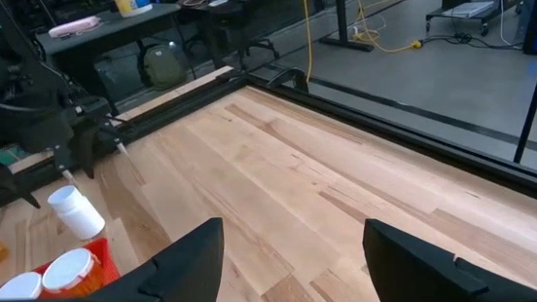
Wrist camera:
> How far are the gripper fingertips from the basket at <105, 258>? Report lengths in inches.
11.2
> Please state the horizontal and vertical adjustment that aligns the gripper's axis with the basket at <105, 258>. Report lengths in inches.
7.0 left, 5.4 down
